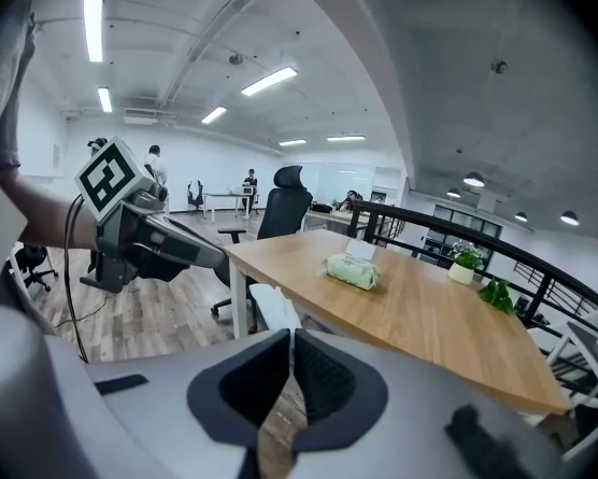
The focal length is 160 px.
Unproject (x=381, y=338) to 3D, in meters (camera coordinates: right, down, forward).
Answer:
(0.164, 0.192, 0.268)

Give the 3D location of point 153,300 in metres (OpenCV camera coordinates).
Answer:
(-1.301, 0.530, 1.080)

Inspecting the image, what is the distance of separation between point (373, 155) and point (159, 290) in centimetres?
615.8

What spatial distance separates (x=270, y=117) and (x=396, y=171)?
14.612 ft

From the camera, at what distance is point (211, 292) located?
4.649ft

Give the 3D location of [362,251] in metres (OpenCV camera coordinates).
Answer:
(0.214, 0.038, 0.524)

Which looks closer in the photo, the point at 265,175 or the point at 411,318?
the point at 411,318

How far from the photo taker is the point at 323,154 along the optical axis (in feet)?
18.865

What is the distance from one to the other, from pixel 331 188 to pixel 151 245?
606.2 cm

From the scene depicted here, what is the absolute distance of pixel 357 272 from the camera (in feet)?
1.443

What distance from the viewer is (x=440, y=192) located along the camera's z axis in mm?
4846

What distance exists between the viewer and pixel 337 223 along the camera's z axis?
311.3 centimetres

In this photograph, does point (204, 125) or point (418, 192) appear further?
point (418, 192)

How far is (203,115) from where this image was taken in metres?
3.901

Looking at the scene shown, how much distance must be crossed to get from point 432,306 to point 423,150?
515.7cm

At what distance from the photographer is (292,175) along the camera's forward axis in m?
1.141

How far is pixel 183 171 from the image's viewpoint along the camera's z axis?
427.0cm

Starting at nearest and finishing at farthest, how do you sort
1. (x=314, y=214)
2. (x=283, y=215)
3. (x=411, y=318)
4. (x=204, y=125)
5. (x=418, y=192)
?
(x=411, y=318) < (x=283, y=215) < (x=314, y=214) < (x=204, y=125) < (x=418, y=192)

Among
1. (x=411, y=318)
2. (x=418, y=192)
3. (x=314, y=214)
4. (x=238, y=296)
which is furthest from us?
(x=418, y=192)

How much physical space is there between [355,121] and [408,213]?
4.877m

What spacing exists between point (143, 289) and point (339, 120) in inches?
236.05

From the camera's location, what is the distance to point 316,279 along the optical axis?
0.468 meters

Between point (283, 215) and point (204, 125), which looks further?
point (204, 125)
